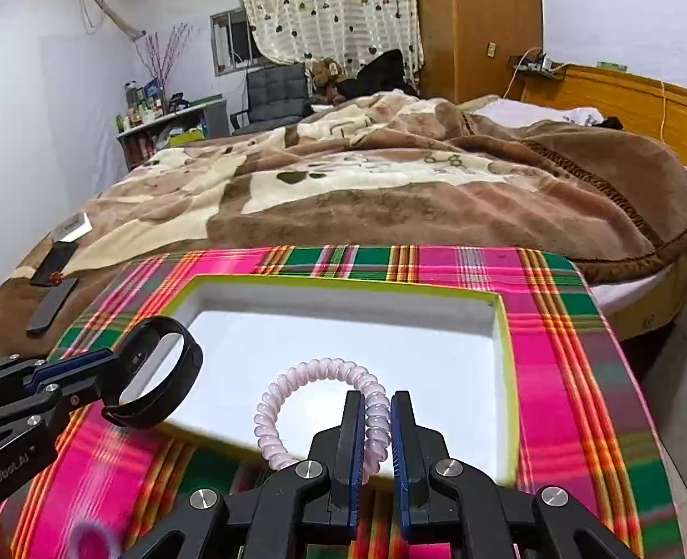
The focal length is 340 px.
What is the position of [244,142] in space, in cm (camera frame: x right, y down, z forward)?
(-40.2, -55.0, 125.4)

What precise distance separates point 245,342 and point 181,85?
8.954 ft

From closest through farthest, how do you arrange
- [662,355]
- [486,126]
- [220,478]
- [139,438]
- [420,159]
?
[220,478] → [139,438] → [662,355] → [420,159] → [486,126]

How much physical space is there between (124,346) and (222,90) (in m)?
2.706

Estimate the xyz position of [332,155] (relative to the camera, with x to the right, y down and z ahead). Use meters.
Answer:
(-0.037, -0.362, 0.954)

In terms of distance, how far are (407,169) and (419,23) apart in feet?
6.572

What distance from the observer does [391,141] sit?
979 mm

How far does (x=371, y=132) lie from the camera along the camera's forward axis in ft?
3.332

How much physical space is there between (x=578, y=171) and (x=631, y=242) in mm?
269

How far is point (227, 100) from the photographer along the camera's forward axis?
229.0cm

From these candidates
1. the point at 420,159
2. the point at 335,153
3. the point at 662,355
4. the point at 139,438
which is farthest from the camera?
the point at 335,153

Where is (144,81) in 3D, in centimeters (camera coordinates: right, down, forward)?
(-158.9, -158.9, 202.1)

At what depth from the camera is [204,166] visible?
3.381ft

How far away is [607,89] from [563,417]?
1509mm

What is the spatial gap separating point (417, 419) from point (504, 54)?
6.695 ft

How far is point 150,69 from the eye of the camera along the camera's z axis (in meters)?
1.994

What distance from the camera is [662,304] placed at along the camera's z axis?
0.487 meters

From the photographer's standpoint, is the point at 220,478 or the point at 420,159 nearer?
the point at 220,478

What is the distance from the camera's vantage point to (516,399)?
0.541 ft

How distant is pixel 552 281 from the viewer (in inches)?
11.90

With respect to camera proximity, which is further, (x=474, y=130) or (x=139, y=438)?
(x=474, y=130)

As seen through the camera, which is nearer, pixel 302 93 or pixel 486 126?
pixel 486 126

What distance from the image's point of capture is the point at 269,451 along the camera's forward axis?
0.363 feet
